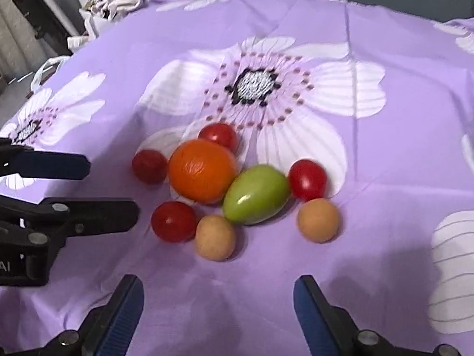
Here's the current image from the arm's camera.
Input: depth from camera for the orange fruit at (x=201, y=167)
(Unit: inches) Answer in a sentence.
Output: It's roughly 7.0 in from the lens.
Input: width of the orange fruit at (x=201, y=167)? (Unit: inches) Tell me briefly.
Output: roughly 1.7 in
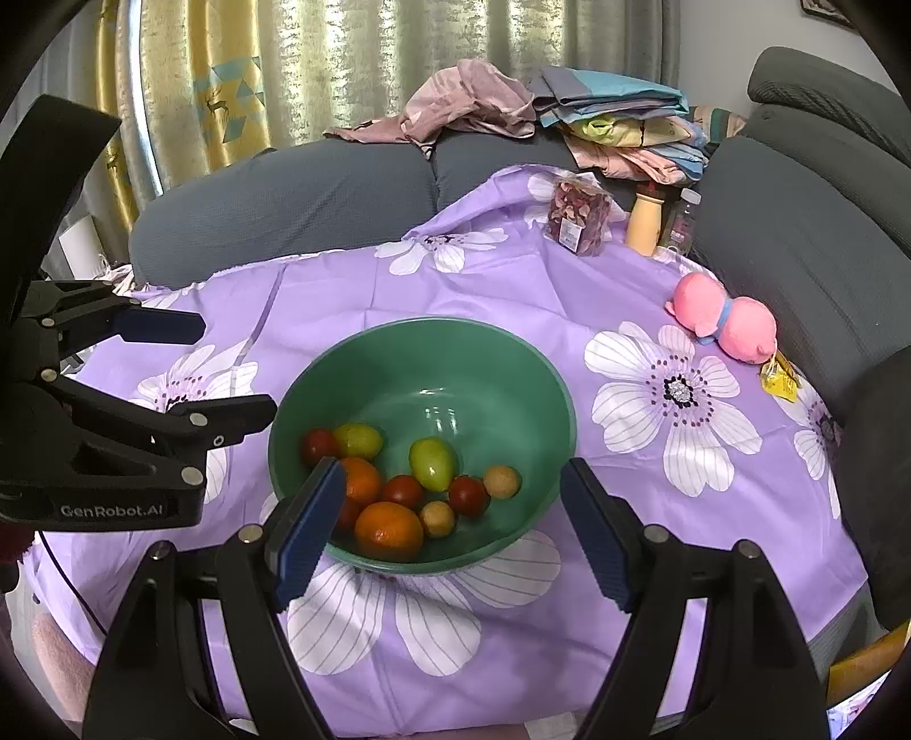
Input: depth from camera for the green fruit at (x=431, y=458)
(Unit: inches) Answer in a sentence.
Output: It's roughly 9.7 in from the lens.
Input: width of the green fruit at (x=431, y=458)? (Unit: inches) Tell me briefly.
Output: roughly 1.3 in
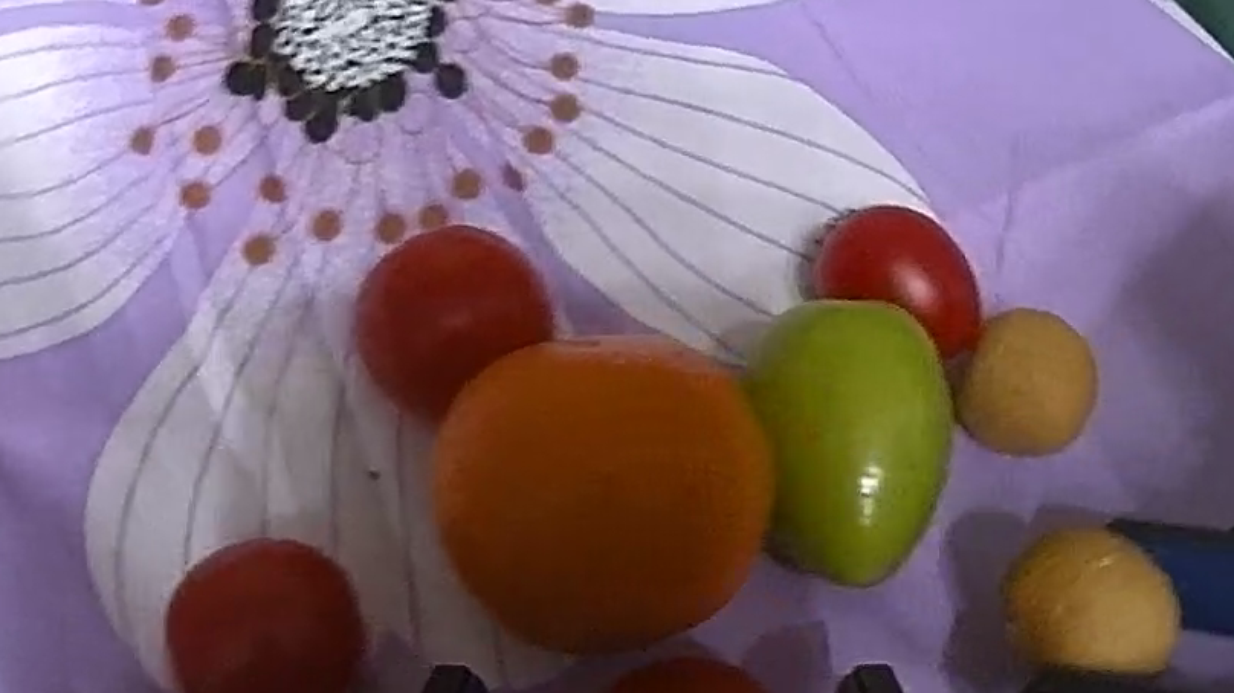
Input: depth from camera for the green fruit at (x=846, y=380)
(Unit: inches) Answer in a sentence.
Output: It's roughly 5.2 in from the lens.
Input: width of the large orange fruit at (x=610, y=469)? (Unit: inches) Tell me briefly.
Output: roughly 1.7 in
